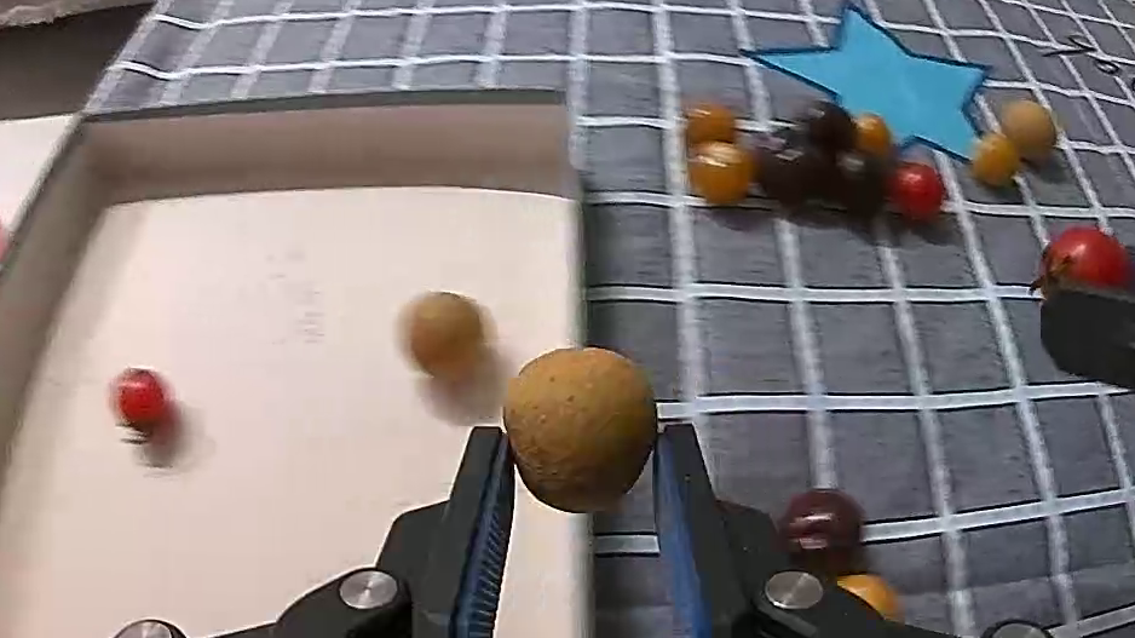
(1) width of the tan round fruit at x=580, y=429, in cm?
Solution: Approximately 2.3cm.
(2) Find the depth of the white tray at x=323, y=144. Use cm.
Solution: 26.8cm from the camera.
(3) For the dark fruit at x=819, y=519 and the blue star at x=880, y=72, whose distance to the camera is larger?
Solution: Farther: the blue star
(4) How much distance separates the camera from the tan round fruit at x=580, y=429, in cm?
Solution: Its depth is about 10.9cm.
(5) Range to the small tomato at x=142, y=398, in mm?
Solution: I'd estimate 195mm.
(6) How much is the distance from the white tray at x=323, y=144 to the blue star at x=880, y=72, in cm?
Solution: It comes to 24.9cm.
